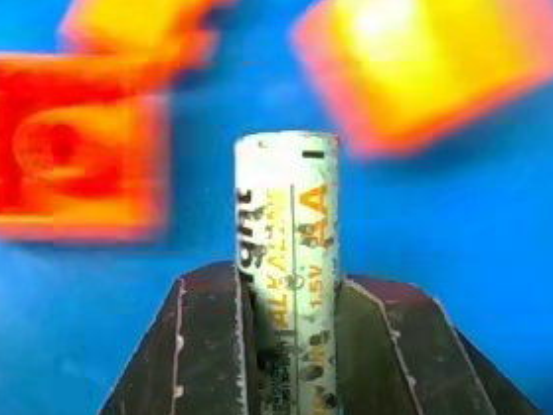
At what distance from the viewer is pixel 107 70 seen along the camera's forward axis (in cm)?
16.2

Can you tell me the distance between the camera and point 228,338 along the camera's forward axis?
79 millimetres

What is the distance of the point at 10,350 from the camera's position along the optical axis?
6.33 inches

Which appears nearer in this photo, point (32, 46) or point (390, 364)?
point (390, 364)

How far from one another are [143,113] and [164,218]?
23 millimetres

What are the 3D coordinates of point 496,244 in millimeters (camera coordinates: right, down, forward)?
(49, 8, 178)

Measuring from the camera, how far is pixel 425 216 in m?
0.177

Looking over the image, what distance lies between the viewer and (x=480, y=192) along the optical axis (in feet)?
0.591

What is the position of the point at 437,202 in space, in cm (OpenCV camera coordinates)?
(3.6, -0.1, 17.8)

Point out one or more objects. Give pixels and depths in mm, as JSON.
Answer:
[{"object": "battery", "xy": [287, 313], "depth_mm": 101}]

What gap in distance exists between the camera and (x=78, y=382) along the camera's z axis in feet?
0.532

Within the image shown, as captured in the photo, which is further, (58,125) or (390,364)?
(58,125)

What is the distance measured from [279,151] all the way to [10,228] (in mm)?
83

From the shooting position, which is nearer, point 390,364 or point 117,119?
point 390,364

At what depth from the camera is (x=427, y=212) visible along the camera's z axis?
0.177m

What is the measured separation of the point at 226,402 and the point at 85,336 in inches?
4.04

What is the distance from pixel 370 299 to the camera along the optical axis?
0.092 meters
